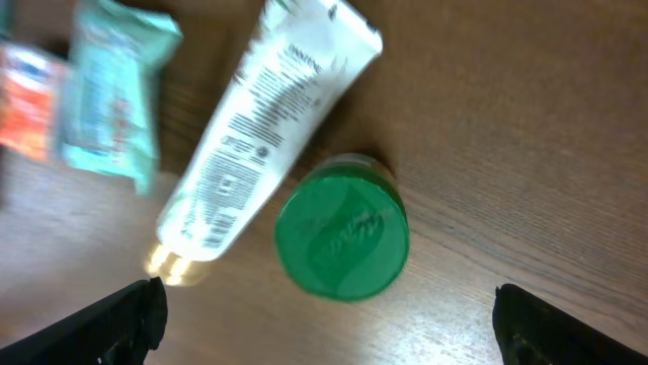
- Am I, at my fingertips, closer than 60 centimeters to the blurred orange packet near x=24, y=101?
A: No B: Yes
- B
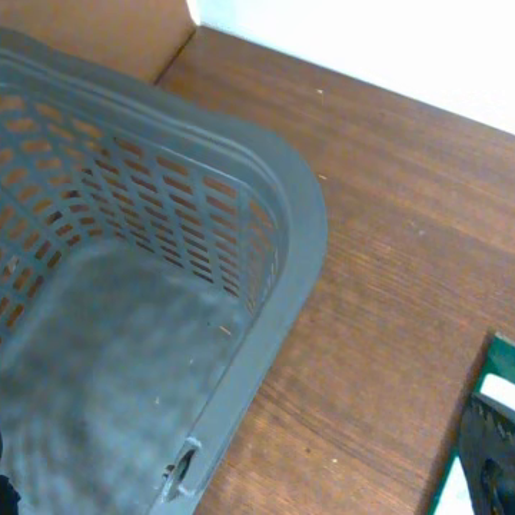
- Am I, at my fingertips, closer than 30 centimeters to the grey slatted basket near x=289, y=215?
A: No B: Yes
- B
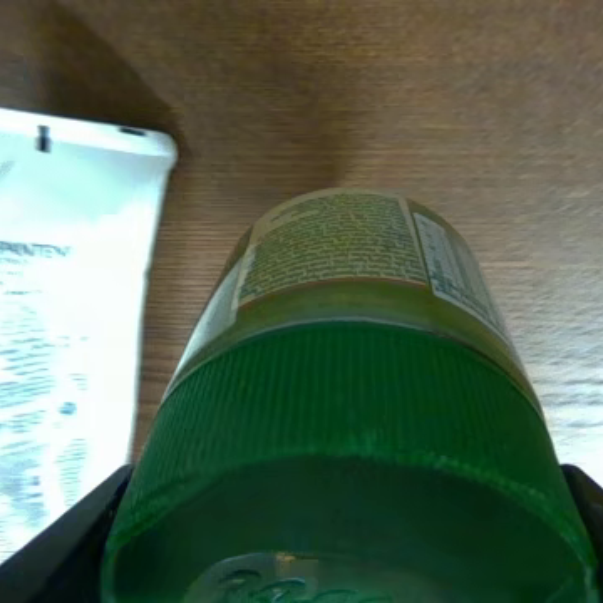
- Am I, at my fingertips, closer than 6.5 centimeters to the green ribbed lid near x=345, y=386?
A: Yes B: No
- A
